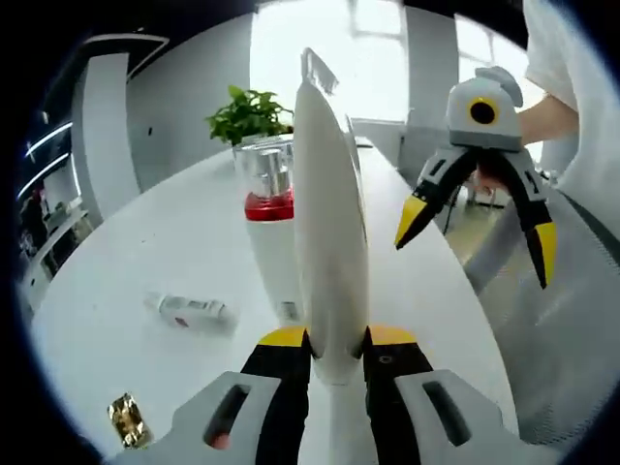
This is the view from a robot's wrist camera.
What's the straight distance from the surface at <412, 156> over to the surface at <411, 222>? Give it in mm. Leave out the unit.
1782
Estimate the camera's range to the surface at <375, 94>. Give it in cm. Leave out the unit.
175.7
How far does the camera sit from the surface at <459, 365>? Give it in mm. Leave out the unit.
136
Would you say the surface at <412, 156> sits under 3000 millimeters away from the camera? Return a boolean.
true
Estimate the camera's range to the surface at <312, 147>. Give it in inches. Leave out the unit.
2.3
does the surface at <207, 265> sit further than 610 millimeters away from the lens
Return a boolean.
false
